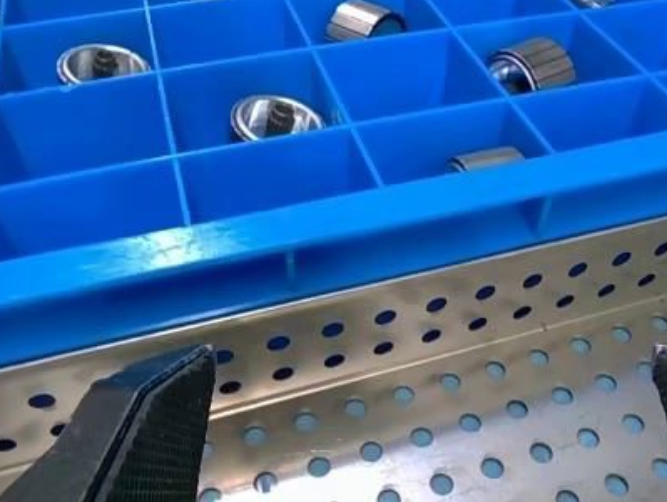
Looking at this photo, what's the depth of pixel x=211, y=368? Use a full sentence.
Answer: Along the camera's viewing axis, pixel x=211, y=368 is 100 millimeters out.
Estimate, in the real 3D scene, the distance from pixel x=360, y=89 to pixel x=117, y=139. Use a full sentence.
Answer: Measured point to point, pixel x=360, y=89 and pixel x=117, y=139 are 92 millimeters apart.
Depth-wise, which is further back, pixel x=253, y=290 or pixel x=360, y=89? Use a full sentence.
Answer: Between pixel x=253, y=290 and pixel x=360, y=89, the more distant from the lens is pixel x=360, y=89.
